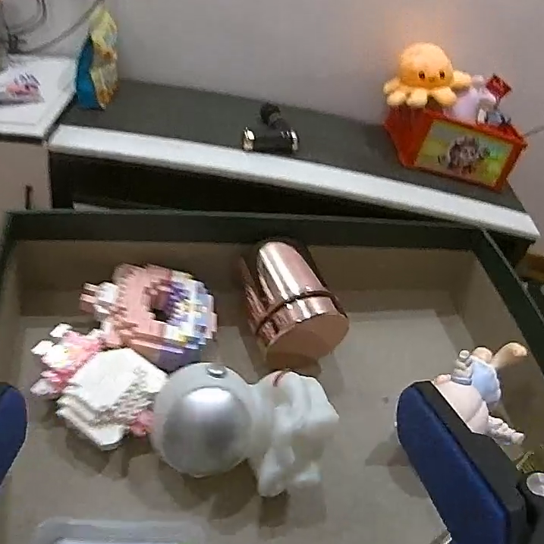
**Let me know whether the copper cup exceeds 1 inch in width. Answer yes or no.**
yes

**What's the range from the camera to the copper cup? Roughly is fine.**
Depth: 8 inches.

